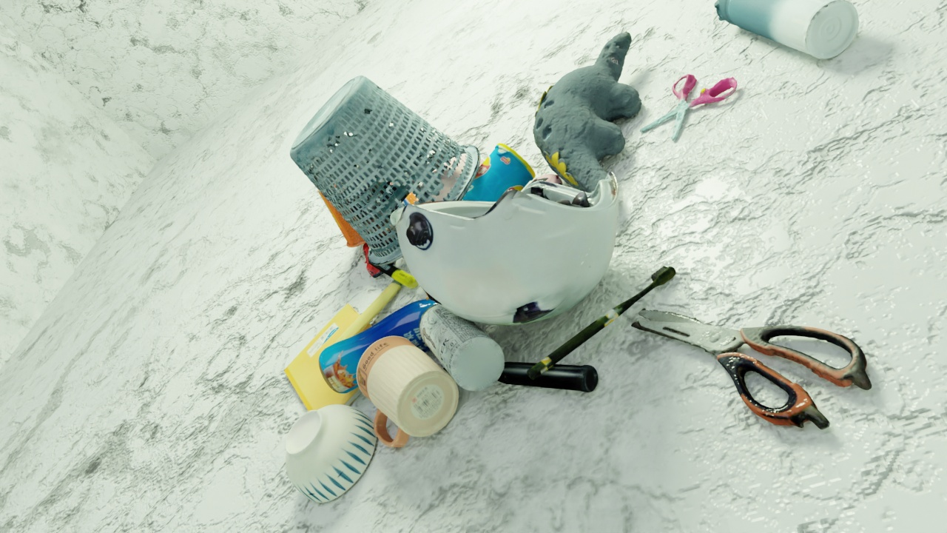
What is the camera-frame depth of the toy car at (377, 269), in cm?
110.6
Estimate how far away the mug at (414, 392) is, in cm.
77.3
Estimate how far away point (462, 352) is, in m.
0.722
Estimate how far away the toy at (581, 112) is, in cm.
93.8
